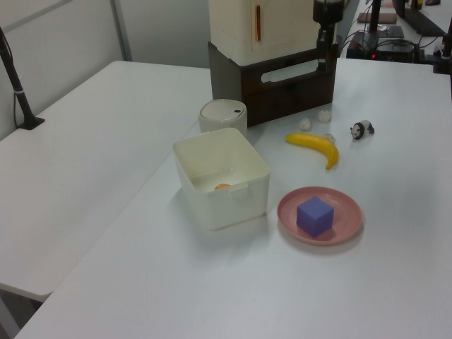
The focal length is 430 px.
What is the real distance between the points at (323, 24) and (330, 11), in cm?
3.4
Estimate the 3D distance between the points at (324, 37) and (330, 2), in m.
0.080
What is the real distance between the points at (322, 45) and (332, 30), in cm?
5.4
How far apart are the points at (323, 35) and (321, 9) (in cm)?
6.1
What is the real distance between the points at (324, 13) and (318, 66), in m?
0.142
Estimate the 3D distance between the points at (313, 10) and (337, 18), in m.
0.061
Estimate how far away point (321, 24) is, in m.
1.060
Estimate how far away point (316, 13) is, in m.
1.055
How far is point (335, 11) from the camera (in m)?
1.036
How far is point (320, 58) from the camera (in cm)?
111.9
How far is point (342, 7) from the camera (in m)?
1.041
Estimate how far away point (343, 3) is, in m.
1.040
